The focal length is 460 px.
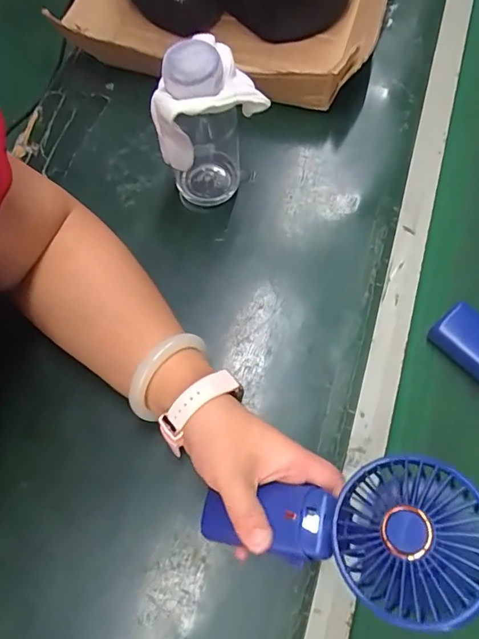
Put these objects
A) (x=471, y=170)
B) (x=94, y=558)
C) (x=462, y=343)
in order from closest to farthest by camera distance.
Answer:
1. (x=94, y=558)
2. (x=462, y=343)
3. (x=471, y=170)

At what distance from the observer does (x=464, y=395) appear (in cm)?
41.3

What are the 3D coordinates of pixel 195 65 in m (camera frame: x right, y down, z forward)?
(-0.031, -0.178, 0.321)

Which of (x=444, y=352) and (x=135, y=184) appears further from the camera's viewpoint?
(x=135, y=184)

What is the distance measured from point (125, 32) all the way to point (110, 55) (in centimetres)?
6.1

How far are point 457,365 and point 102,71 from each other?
18.72 inches

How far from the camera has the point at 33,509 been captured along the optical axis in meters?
0.36

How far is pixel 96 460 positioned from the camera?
1.224 ft

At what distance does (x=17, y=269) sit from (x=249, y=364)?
0.20m

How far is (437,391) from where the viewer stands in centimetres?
43.3

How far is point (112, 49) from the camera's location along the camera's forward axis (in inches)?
17.88

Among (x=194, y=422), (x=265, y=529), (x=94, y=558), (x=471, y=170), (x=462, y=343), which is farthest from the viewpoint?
(x=471, y=170)

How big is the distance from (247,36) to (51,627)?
1.918ft

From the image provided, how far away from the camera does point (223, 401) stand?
324mm

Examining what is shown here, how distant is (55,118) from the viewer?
481 mm

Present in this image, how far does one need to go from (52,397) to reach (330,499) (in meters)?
0.23

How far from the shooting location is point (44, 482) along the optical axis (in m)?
0.36

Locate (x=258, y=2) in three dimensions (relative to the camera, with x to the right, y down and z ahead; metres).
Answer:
(0.020, -0.346, 0.498)

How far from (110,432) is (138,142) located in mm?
302

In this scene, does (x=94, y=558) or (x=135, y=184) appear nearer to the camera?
(x=94, y=558)

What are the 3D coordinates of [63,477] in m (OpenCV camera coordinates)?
(-0.141, 0.127, 0.366)

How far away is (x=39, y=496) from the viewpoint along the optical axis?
0.36 meters

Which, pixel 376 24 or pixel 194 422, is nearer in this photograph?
pixel 194 422
